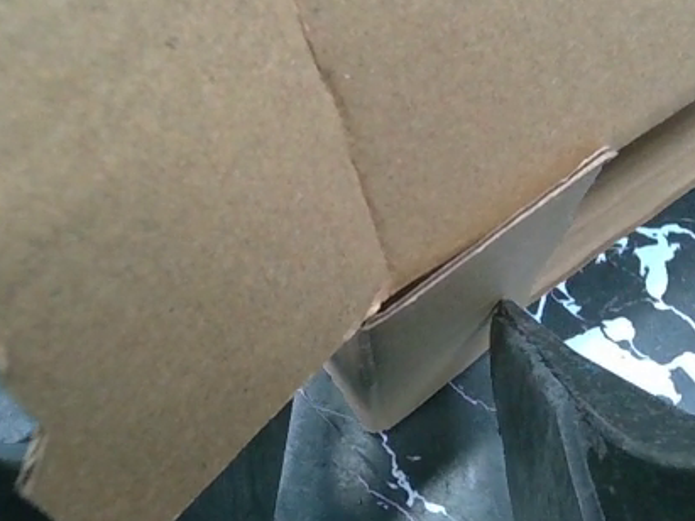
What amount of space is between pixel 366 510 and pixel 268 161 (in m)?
0.123

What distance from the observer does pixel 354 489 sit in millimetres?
167

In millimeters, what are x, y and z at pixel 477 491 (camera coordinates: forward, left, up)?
(163, -32, -57)

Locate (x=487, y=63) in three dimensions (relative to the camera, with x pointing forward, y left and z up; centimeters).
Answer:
(7.5, -1.6, 2.3)

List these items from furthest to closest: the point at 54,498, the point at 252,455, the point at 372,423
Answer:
1. the point at 372,423
2. the point at 252,455
3. the point at 54,498

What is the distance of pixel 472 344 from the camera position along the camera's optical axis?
151 mm

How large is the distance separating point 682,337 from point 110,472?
160 millimetres

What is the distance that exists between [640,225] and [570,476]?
12.7 centimetres

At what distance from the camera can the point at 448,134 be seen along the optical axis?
0.253 feet

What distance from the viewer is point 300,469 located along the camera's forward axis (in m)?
0.170

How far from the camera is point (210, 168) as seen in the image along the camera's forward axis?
60mm

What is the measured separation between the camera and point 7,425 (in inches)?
7.20

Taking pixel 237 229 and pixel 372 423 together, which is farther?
pixel 372 423

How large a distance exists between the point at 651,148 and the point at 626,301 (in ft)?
0.152

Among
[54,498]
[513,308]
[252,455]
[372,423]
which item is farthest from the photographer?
[372,423]

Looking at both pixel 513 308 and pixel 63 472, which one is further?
pixel 513 308

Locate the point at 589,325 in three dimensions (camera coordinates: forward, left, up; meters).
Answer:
(0.178, -0.066, -0.018)

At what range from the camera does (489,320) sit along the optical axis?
0.142m

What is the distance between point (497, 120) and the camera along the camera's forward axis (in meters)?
0.081

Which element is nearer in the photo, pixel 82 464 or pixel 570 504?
pixel 82 464

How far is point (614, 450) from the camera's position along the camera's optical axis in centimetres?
6.6
